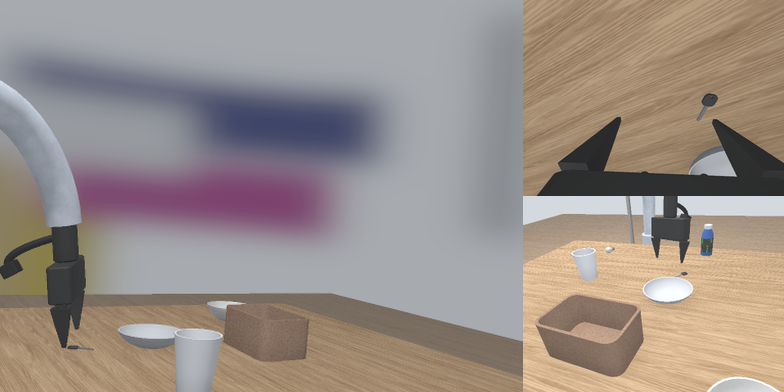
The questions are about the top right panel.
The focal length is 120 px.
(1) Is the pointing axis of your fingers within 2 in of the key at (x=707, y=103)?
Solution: no
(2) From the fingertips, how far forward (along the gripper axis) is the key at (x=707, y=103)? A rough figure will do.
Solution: 4 cm
